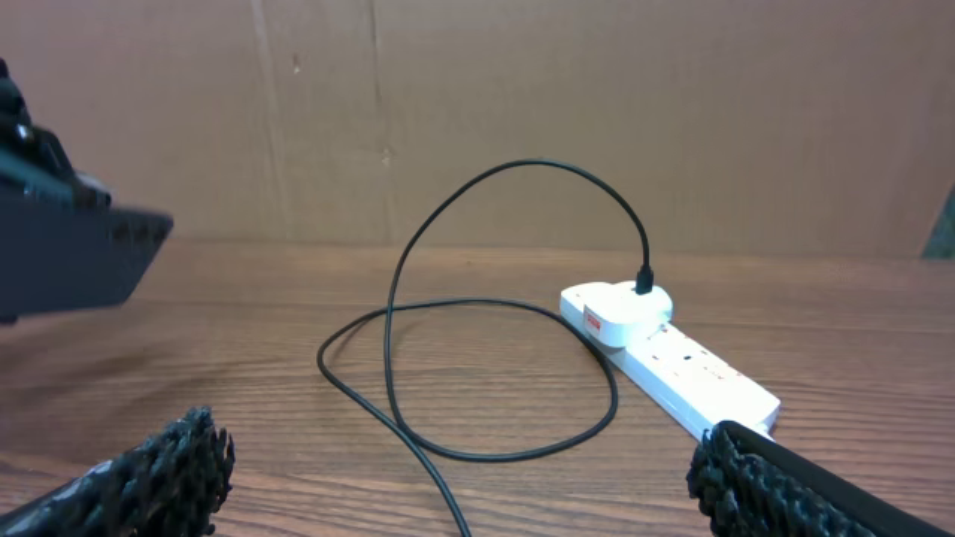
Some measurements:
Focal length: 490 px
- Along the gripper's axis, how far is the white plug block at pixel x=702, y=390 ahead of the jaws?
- It's 7.9 in.
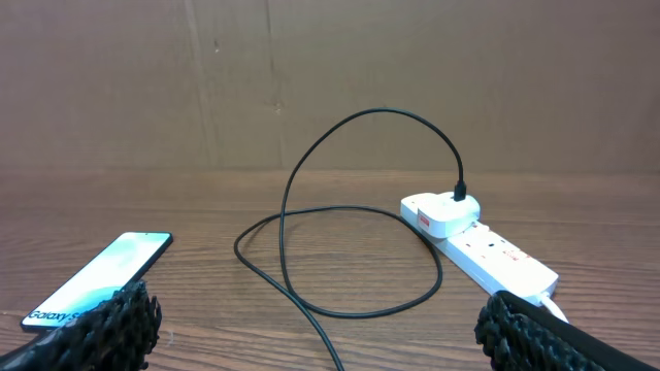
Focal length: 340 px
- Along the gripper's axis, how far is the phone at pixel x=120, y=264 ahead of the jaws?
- It's 9.7 in.
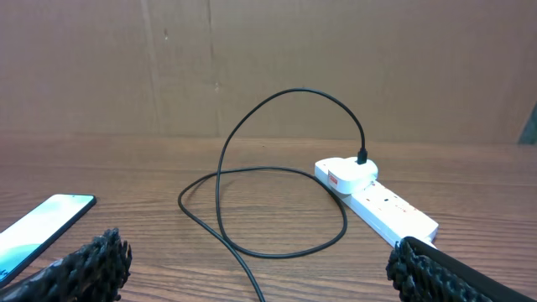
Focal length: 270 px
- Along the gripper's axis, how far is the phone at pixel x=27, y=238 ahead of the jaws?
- It's 7.5 in.
